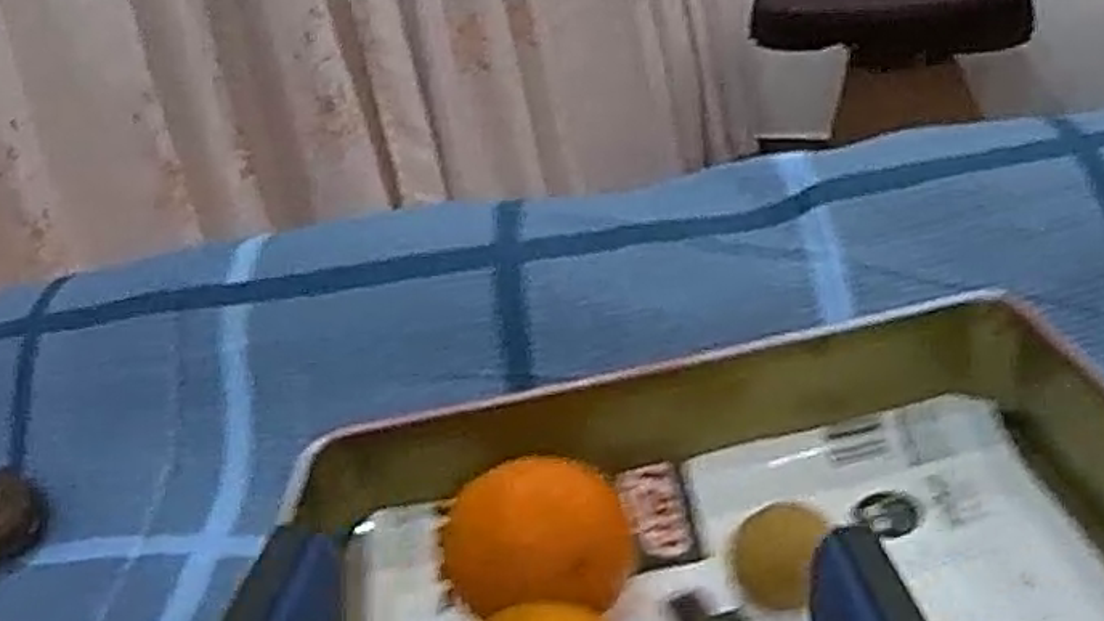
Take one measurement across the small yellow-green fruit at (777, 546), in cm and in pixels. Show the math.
True size ≈ 2.6 cm
Edge pixels: (759, 606), (791, 503)
Size in pixels = √((791 - 759)² + (606 - 503)²) = 108 px
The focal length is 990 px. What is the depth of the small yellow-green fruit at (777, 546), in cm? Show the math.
Distance from the camera = focal length × true size / size in pixels = 990 × 2.6 / 108 = 23.8 cm
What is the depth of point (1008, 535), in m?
0.230
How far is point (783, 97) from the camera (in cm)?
256.3
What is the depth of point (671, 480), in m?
0.272
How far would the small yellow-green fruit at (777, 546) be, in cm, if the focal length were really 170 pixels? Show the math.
Distance from the camera = focal length × true size / size in pixels = 170 × 2.6 / 108 = 4.1 cm
